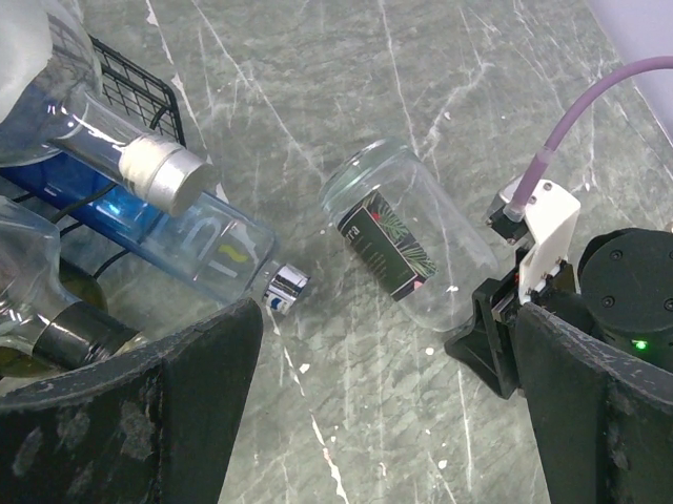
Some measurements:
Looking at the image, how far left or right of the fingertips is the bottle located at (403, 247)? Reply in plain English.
0.1 in right, more or less.
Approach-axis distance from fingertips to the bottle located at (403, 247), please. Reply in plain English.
It's 5.5 in.
